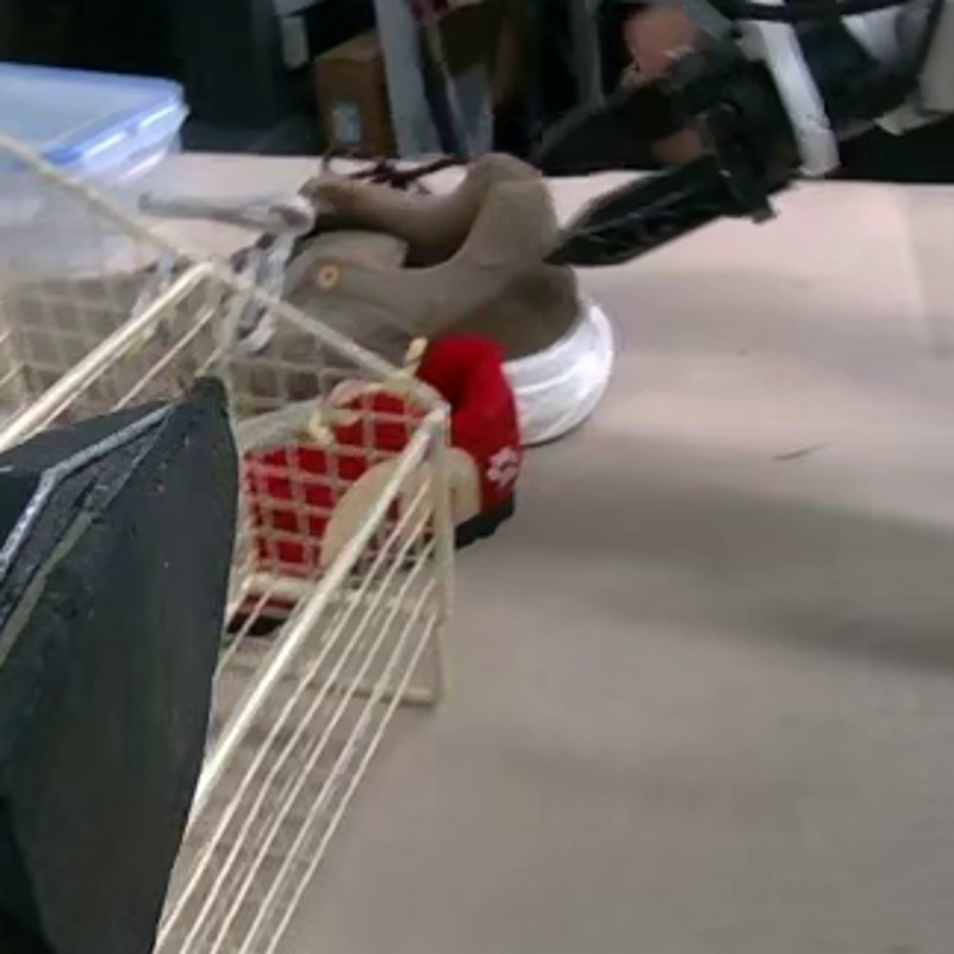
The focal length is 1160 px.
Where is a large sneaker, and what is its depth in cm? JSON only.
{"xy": [407, 263], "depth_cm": 47.7}
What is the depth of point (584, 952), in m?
0.286
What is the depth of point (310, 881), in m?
0.304
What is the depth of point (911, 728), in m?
0.347
